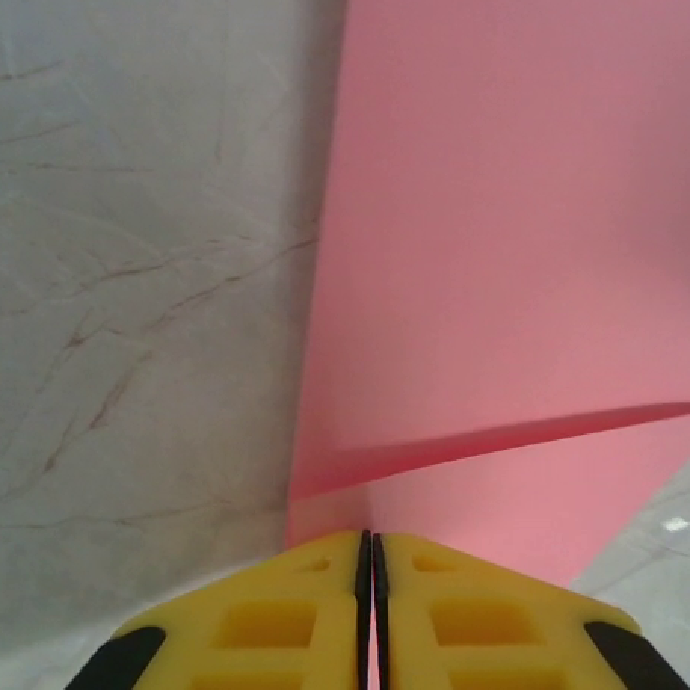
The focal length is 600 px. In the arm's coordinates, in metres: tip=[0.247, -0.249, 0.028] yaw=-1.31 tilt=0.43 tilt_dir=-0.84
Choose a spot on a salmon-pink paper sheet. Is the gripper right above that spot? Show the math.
Salmon-pink paper sheet: at (568, 148)
Spot straight below the gripper: (345, 523)
Offset right in the picture ≈ 0.040 m
Offset up in the picture ≈ 0.063 m
Picture right, in the arm's axes = (cos(yaw), sin(yaw)) = (cos(-1.31), sin(-1.31)) = (0.258, -0.966)
Picture up, in the arm's axes = (-sin(yaw), cos(yaw)) = (0.966, 0.258)
Move = offset right × picture right + offset up × picture up = 0.040 × (0.258, -0.966) + 0.063 × (0.966, 0.258) = (0.071, -0.022) m
Goal = tip + move = (0.247, -0.249) + (0.071, -0.022) = (0.318, -0.271) m
Distance to move = √(0.071² + (-0.022)²) = 0.074 m
Lined up (within 0.02 m)? 0.074 ≥ 0.02, so no
